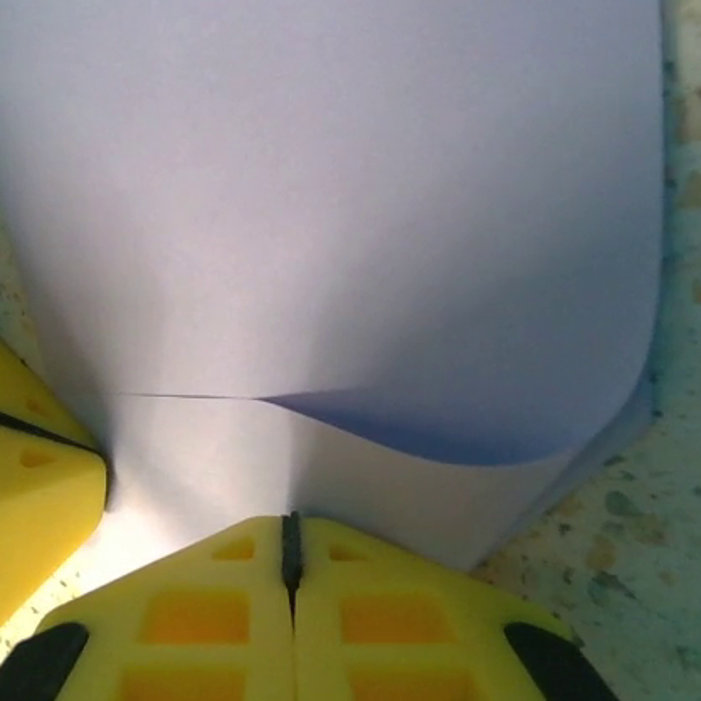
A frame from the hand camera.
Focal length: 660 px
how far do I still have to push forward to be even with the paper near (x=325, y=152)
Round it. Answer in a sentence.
Along the gripper's pointing direction, the paper near (x=325, y=152) lies ahead of the fingertips by 1 cm.
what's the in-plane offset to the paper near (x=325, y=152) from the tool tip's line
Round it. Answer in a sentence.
For the TCP to aim directly at the paper near (x=325, y=152), the required in-plane correction is 0 cm right and 5 cm up.
